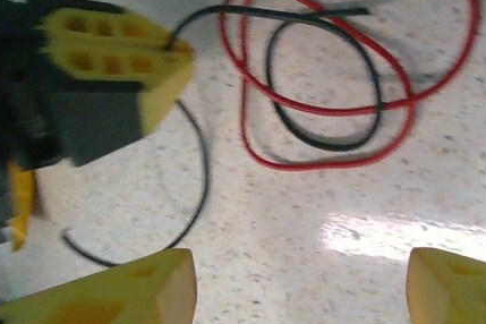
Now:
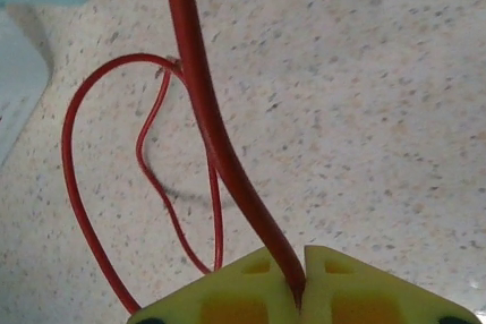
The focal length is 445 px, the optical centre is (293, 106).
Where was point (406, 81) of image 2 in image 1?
out of view
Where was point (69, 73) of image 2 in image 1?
out of view
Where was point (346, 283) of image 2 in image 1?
on the gripper
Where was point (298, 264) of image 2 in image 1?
on the gripper
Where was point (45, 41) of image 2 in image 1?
out of view
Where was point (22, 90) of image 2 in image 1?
out of view
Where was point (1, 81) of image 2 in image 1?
out of view
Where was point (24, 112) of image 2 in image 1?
out of view
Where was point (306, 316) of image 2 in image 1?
on the gripper
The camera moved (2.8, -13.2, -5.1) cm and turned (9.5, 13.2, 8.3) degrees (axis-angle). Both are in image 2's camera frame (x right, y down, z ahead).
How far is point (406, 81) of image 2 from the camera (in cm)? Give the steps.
In image 1: out of view, so can't triangulate
Depth by eye ≈ 18.7 cm
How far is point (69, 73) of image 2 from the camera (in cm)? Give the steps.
In image 1: out of view, so can't triangulate
Depth by eye ≈ 25.9 cm
